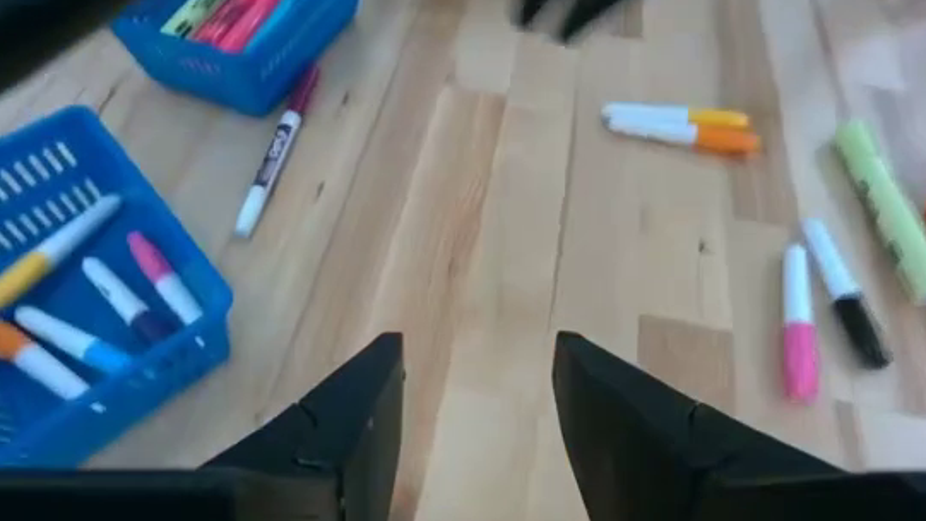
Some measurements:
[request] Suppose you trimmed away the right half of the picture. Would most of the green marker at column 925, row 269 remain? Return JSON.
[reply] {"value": "no"}
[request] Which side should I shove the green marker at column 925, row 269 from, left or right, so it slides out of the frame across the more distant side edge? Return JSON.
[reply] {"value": "right"}
